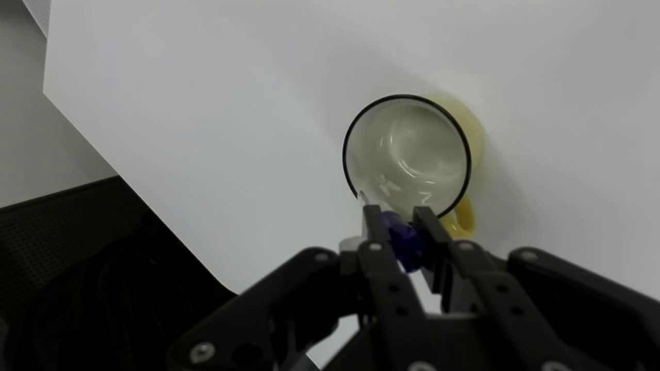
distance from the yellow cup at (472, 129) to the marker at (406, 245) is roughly 19.5 cm
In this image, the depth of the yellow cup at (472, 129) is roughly 31.4 cm.
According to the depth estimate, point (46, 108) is 102.1 cm from the camera.
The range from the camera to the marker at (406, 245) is 15.5 cm.
